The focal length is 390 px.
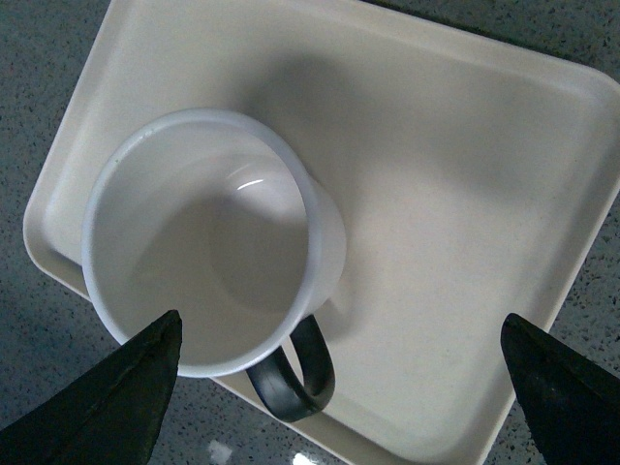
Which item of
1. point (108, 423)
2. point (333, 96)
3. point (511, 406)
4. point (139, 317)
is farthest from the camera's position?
point (333, 96)

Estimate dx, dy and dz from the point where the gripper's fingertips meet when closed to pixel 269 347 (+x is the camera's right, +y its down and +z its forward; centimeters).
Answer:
(-2.1, 1.3, 2.5)

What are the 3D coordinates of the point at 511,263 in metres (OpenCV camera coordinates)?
(0.099, 0.013, 0.188)

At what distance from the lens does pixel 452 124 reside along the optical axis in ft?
0.659

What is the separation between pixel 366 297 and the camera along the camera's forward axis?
20.3cm

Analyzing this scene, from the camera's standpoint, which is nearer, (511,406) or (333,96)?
(511,406)

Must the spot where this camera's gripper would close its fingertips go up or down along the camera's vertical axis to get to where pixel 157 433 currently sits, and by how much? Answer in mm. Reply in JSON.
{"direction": "down", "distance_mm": 22}

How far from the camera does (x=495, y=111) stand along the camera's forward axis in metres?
0.196

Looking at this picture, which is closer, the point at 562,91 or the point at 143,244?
the point at 143,244

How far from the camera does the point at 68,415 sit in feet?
0.208

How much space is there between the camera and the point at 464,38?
19.9 centimetres

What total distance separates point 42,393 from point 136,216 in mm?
175

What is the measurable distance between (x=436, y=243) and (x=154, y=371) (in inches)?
6.02

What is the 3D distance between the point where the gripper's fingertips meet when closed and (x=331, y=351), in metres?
0.111

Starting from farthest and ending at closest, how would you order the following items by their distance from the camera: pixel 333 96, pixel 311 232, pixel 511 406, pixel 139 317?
pixel 333 96, pixel 511 406, pixel 139 317, pixel 311 232

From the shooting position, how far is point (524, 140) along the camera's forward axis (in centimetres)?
19.2

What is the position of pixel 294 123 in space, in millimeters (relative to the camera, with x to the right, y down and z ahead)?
(-9, -65, 220)

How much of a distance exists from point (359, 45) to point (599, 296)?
0.582 ft

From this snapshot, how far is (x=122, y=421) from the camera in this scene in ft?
0.240

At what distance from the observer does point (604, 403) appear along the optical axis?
6.9cm

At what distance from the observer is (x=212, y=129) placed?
0.141 metres

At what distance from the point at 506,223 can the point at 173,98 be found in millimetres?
206

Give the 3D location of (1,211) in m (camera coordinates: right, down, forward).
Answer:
(-0.217, -0.018, 0.268)

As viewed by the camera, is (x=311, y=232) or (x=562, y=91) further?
(x=562, y=91)

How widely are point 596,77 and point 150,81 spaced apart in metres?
0.248

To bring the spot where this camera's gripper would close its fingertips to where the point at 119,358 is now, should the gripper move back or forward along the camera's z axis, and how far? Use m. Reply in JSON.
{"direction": "back", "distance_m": 0.022}

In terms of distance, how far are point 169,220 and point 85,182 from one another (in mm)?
112
